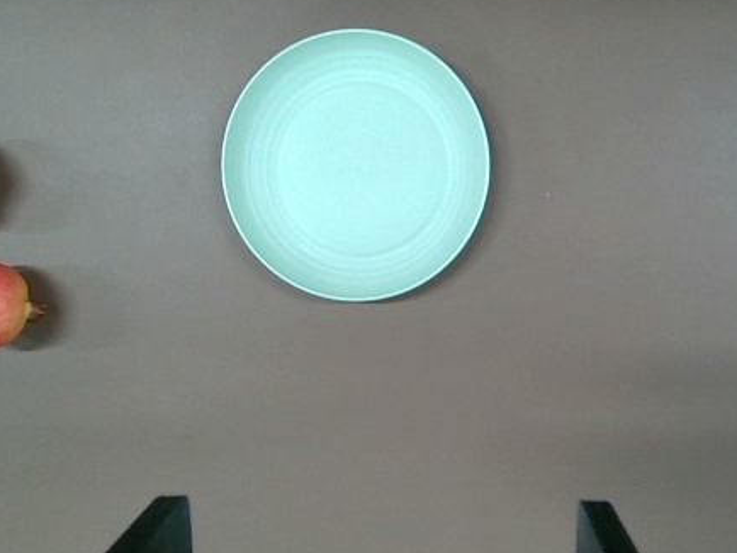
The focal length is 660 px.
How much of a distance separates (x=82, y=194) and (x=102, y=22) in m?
0.153

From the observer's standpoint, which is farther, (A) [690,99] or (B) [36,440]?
(B) [36,440]

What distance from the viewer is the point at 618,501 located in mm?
566

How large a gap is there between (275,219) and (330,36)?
6.41 inches

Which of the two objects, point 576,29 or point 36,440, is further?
point 36,440

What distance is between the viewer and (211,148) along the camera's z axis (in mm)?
598

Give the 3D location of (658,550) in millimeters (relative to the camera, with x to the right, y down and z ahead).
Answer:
(260, 247, 564)

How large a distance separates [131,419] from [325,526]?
204mm

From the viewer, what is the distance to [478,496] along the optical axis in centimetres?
58.5

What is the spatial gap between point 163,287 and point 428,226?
0.246m

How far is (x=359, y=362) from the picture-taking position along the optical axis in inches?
23.31

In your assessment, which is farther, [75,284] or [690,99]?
[75,284]

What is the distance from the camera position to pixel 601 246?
55.2 centimetres

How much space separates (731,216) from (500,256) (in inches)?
7.91

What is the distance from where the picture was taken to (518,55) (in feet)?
1.807

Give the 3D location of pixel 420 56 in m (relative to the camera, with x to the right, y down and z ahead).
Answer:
(0.044, -0.185, 0.551)

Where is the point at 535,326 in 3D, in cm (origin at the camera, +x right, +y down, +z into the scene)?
(14.7, 4.4, 56.6)

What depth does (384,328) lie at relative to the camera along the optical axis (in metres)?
0.586

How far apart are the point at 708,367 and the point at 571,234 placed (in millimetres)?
168

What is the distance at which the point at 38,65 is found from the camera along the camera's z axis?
61.6 cm

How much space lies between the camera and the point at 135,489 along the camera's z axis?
634mm
